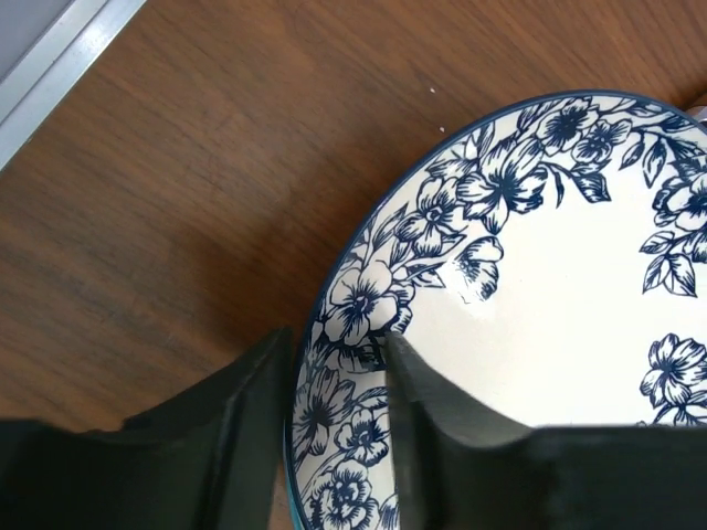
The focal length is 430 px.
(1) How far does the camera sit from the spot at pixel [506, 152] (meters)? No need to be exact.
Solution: around 0.14 m
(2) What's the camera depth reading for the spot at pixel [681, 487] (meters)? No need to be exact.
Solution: around 0.03 m
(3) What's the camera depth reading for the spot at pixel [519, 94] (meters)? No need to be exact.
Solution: around 0.20 m
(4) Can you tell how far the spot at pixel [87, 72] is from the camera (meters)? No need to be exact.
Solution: around 0.15 m
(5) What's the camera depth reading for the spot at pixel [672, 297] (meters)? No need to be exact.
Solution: around 0.19 m
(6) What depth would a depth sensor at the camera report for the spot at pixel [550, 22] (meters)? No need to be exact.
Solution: around 0.20 m
